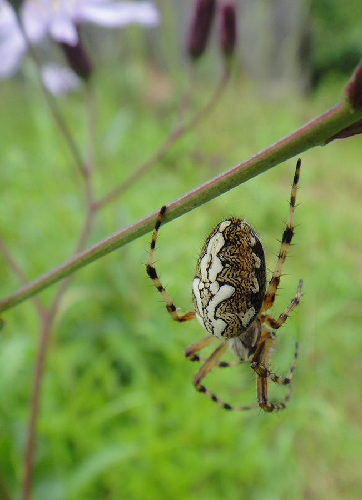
Prompt: Please tell me the depth of the spider @ (x=235, y=303) as seen from the camera. Measure in millimetres.
Response: ~49mm

